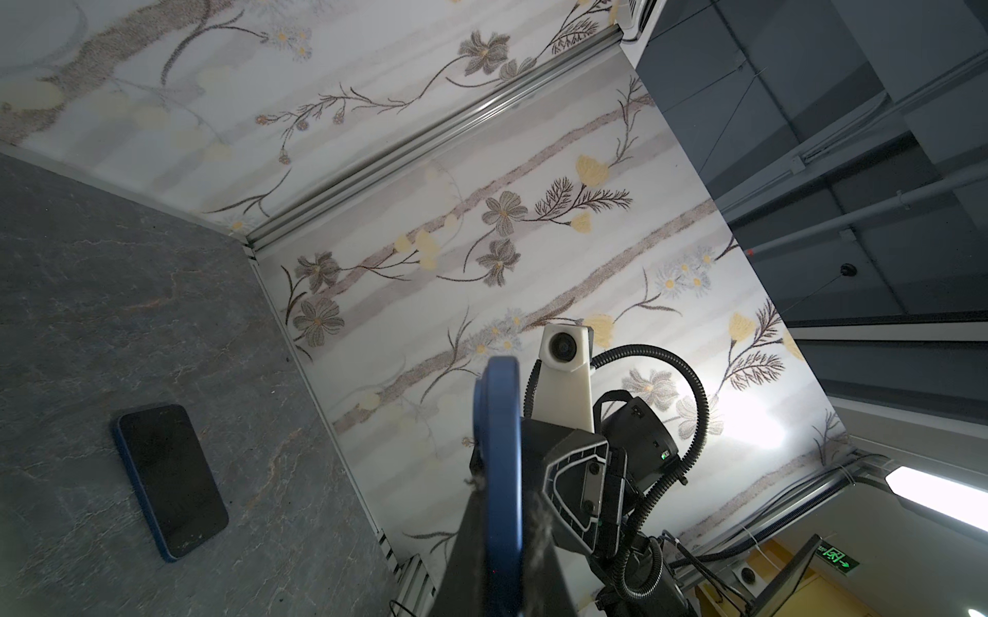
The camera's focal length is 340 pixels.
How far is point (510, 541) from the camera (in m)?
0.070
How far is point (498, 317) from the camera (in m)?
0.771
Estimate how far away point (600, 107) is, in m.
0.805
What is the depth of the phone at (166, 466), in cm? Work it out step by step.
Physical size: about 14.4 cm
Edges: (143, 409), (198, 545)
Apparent size = sqrt((198 - 143)^2 + (545 - 409)^2) = 147 px
Depth = focal length * physical size / apparent size = 340 * 14.4 / 147 = 33.3 cm
